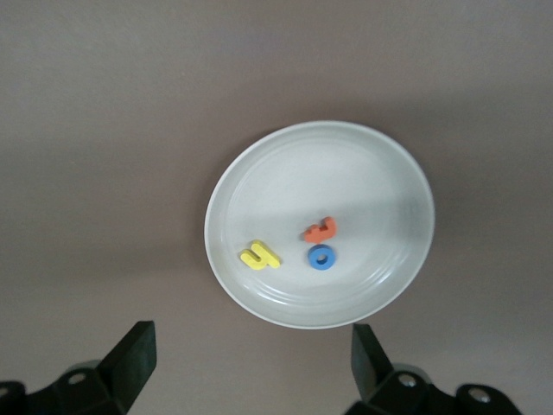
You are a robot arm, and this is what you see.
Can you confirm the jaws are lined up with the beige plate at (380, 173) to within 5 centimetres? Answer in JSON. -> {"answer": false}
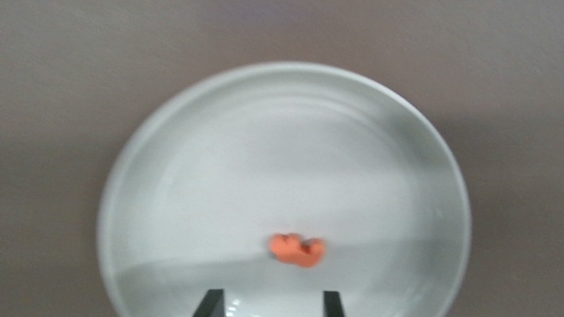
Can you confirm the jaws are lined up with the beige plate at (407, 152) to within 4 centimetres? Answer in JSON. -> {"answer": false}
